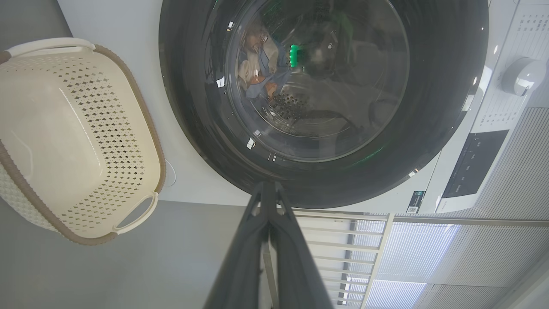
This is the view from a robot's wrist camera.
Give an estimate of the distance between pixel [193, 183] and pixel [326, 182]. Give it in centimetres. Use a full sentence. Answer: Measured in 3D, the distance from pixel [193, 183] to pixel [326, 182] is 30 centimetres.
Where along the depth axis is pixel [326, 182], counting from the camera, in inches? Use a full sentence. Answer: Relative to the camera, pixel [326, 182] sits at a depth of 15 inches.
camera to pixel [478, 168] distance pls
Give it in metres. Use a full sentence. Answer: Along the camera's viewing axis, pixel [478, 168] is 0.36 metres out.
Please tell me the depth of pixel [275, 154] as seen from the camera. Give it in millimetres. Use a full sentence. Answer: From the viewpoint of this photo, pixel [275, 154] is 388 millimetres away.
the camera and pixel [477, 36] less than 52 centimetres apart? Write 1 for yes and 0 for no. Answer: 1
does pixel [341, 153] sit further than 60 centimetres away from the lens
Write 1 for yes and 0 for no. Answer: 0
